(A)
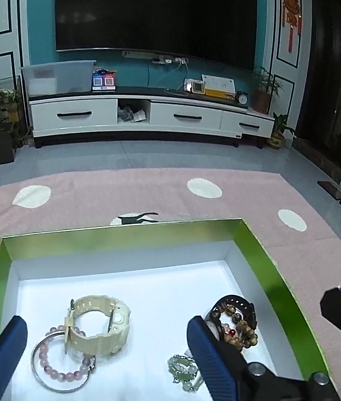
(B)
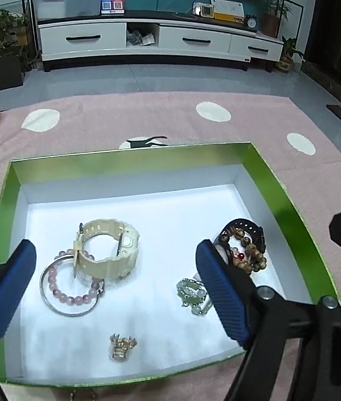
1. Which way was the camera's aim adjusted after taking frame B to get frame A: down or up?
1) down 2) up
2)
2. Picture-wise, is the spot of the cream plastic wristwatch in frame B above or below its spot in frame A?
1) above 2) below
1)
